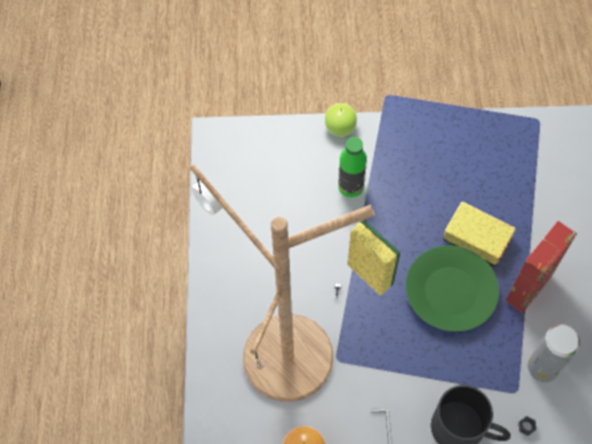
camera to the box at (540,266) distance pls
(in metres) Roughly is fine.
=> 1.3 metres
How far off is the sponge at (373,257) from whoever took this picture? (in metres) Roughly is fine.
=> 1.1 metres
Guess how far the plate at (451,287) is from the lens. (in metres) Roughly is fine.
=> 1.5 metres
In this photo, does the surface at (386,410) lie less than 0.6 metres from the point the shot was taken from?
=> no
